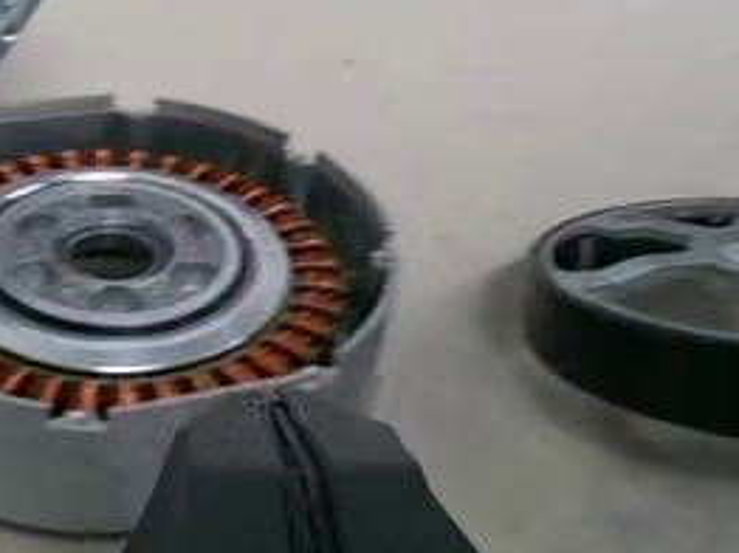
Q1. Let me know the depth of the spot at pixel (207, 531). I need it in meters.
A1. 0.072 m

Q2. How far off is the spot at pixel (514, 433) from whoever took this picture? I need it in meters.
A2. 0.196 m

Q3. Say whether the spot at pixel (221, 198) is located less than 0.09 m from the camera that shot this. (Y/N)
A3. N

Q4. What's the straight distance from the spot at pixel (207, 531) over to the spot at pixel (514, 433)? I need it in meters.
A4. 0.130 m

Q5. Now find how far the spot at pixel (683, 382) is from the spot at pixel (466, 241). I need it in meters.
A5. 0.075 m

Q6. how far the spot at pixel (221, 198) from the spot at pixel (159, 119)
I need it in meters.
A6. 0.026 m

